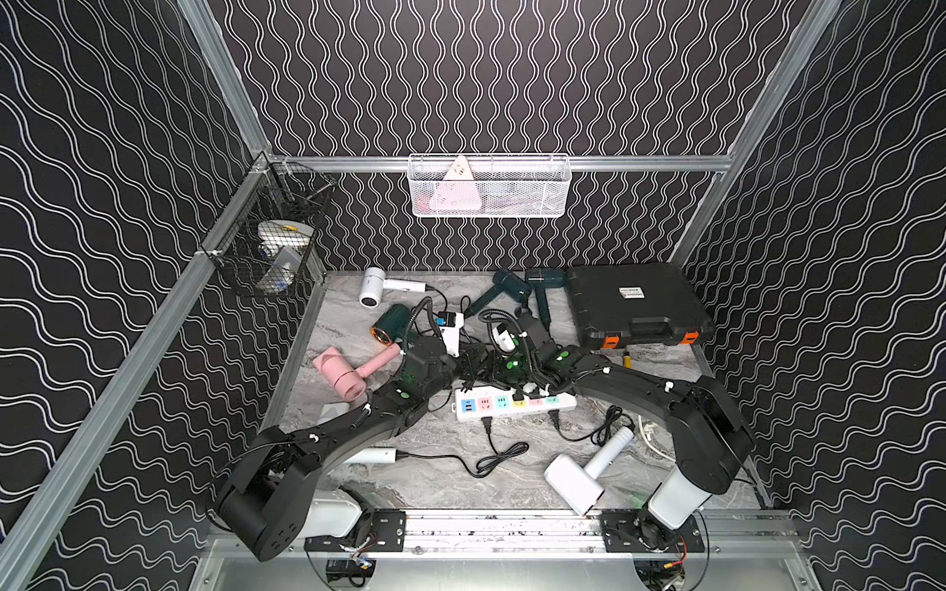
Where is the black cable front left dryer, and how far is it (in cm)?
(519, 448), 84.9 cm
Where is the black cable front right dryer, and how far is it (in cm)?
(599, 435), 87.7 cm
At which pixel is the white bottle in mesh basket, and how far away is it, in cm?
(278, 278), 84.1 cm
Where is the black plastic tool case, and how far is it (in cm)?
(637, 304), 107.3 cm
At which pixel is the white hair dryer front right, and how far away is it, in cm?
(579, 484), 78.2 cm
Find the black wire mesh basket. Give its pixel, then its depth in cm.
(267, 242), 83.1 cm
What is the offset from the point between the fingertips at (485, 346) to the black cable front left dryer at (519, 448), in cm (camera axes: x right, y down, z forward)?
7.8, 23.8, 1.8
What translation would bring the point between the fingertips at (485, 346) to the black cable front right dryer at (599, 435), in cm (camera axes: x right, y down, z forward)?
27.4, 21.7, 4.6
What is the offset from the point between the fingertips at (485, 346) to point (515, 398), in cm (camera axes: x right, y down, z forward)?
7.6, 13.8, 8.6
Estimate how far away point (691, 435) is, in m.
0.453
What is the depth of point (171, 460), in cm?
65.4
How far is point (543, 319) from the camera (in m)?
1.089
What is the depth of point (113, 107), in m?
0.544
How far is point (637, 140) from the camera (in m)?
0.928
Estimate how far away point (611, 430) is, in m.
0.891
